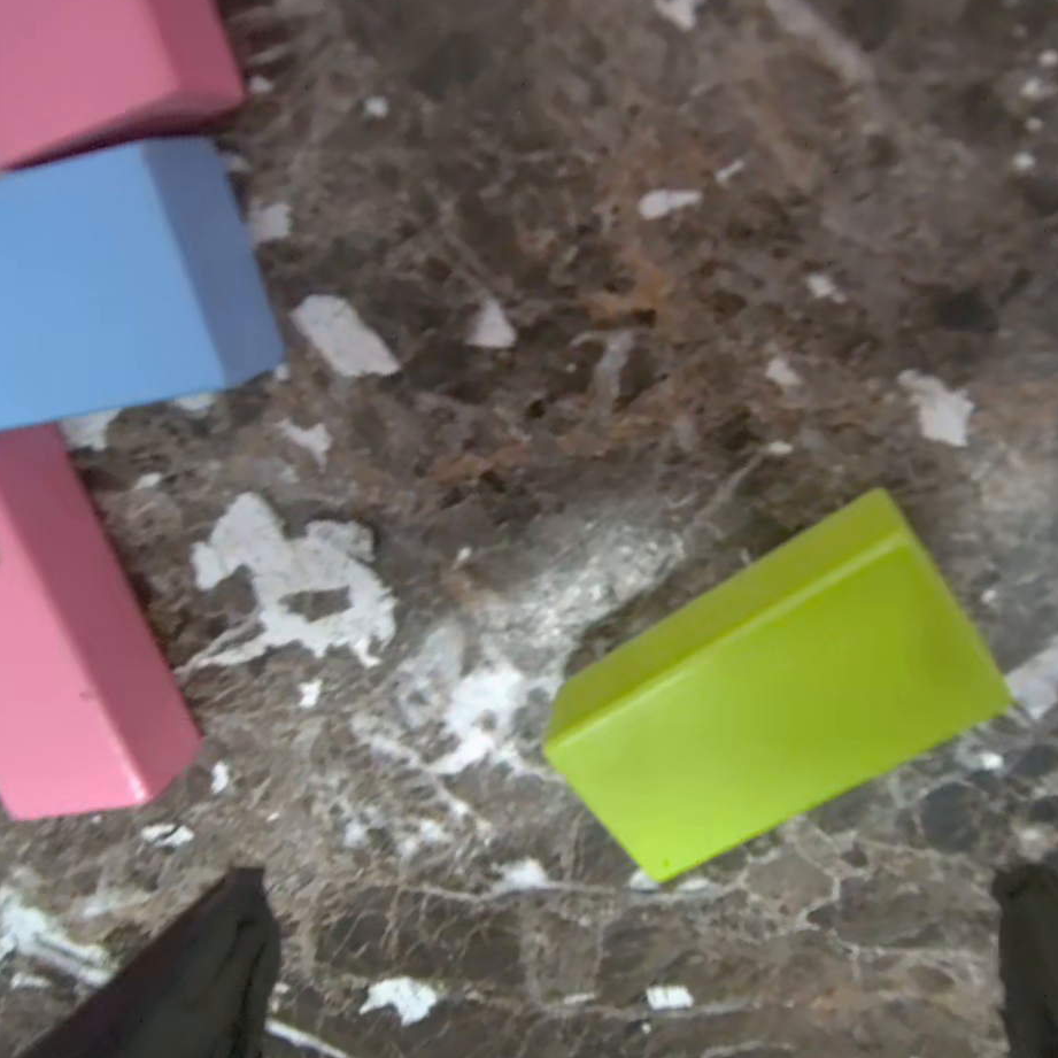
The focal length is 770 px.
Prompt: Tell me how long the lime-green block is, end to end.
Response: 59 millimetres.

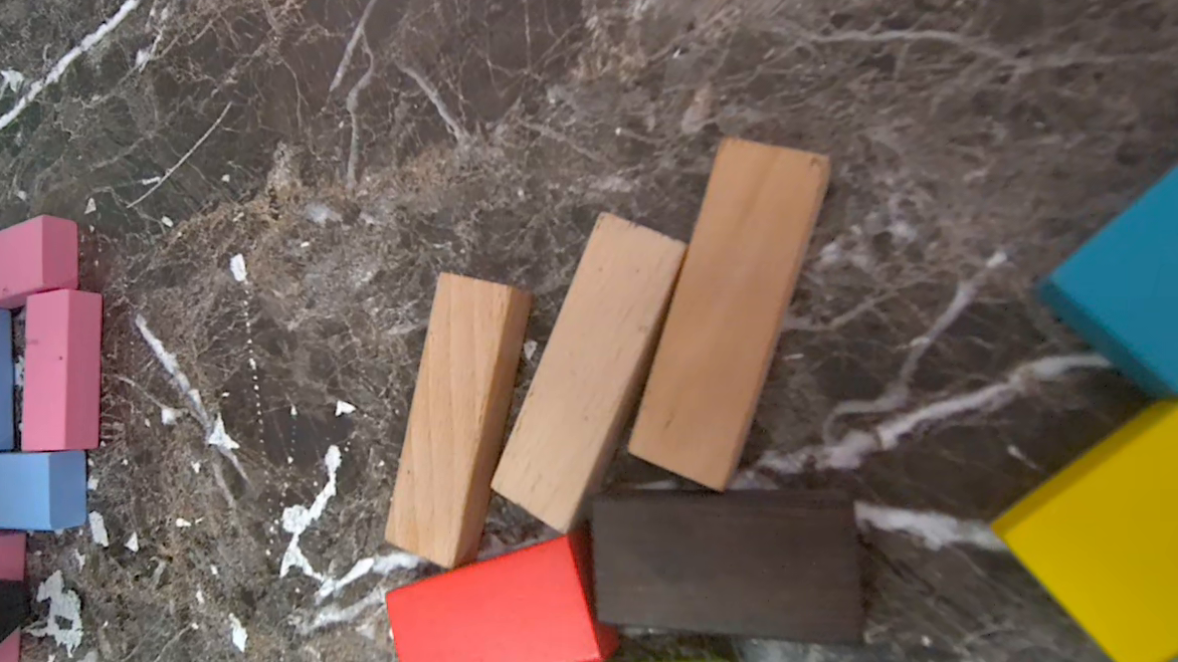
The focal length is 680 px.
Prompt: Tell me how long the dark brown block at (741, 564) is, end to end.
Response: 59 millimetres.

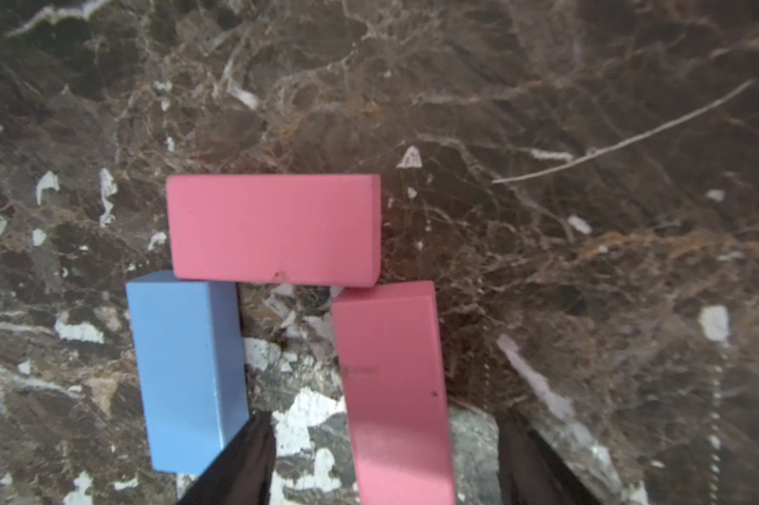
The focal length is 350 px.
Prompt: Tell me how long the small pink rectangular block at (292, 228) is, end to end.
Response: 61 millimetres.

